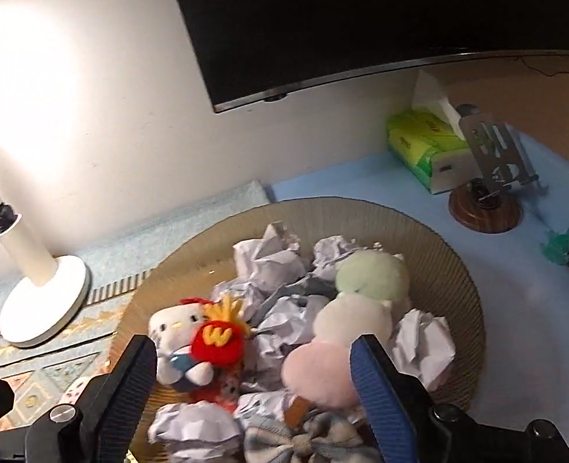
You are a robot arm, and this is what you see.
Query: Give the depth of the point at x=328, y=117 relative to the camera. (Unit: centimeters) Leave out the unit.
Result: 46.5
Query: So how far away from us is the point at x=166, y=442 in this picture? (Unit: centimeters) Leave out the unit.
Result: 17.3
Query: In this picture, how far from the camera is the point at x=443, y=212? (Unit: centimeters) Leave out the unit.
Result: 38.8
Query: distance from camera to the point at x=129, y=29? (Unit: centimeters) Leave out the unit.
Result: 33.5
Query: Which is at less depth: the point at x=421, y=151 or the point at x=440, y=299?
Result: point at x=440, y=299
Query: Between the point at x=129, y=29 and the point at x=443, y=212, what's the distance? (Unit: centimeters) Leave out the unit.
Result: 41.5
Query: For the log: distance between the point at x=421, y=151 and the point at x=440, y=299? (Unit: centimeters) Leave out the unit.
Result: 23.3
